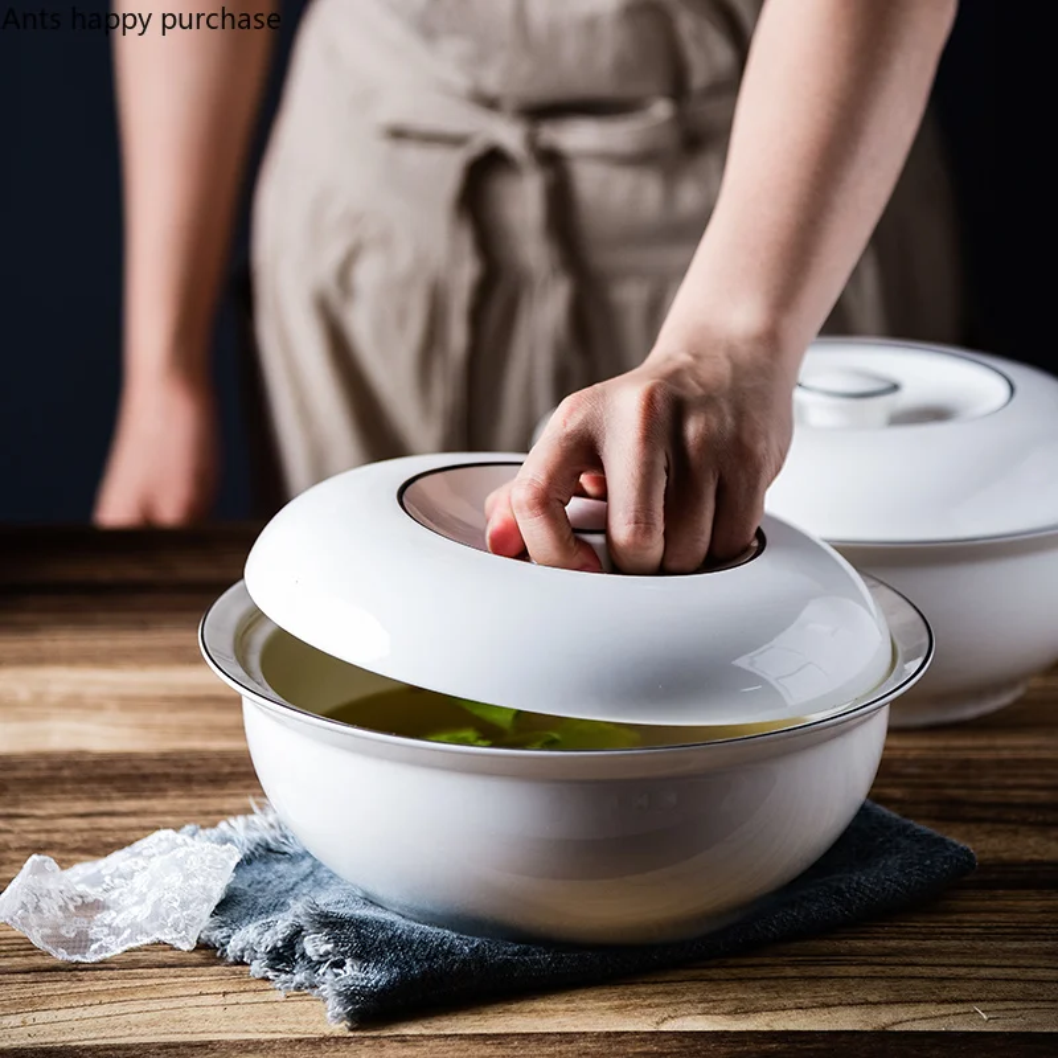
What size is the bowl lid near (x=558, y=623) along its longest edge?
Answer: That's around 216 mm.
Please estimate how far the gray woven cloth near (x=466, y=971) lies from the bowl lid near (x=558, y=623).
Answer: 126 mm
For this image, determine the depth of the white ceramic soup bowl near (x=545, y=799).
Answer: The white ceramic soup bowl near (x=545, y=799) sits about 668 mm away.
